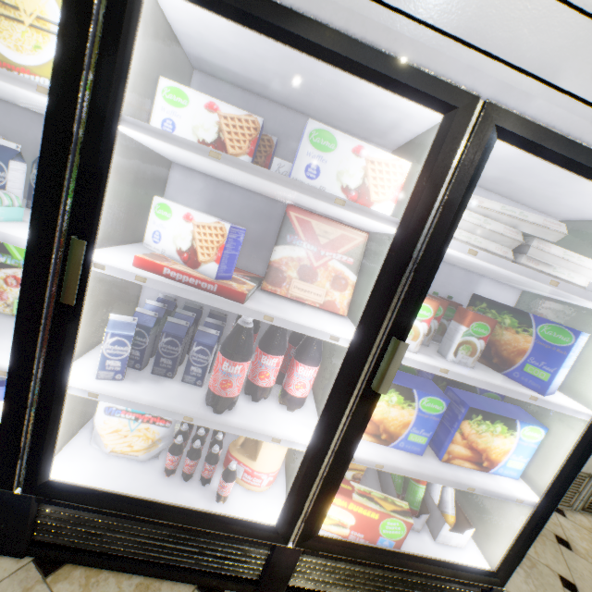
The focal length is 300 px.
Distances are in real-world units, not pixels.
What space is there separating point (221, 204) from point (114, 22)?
31.0 inches

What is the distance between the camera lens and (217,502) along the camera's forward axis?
126 cm

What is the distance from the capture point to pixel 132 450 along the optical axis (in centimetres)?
130

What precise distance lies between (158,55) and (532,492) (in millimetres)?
2322

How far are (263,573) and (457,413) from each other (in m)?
1.06

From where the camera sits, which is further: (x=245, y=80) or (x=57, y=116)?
(x=245, y=80)

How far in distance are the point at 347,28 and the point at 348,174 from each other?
37 centimetres

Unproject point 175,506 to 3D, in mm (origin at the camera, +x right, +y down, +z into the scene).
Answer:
(-453, 789, 1110)

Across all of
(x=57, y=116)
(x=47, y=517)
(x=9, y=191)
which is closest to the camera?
(x=57, y=116)

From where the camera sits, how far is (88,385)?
1034 mm

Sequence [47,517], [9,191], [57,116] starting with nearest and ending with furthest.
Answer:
[57,116]
[9,191]
[47,517]

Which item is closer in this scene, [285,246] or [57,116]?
[57,116]

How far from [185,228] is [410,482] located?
1.65 m

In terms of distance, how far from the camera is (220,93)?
1.38 m

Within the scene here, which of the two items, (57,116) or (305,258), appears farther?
(305,258)

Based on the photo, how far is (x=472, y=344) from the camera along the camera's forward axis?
1196mm

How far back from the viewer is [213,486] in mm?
1328

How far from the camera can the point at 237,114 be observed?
42.0 inches

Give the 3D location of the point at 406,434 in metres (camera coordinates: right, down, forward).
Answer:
(0.48, 0.60, 1.28)

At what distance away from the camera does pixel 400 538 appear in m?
1.27

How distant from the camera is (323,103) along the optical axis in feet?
4.02

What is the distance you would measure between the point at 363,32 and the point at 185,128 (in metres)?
0.65

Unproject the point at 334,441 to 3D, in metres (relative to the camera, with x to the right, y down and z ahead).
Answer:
(0.14, 0.54, 1.11)
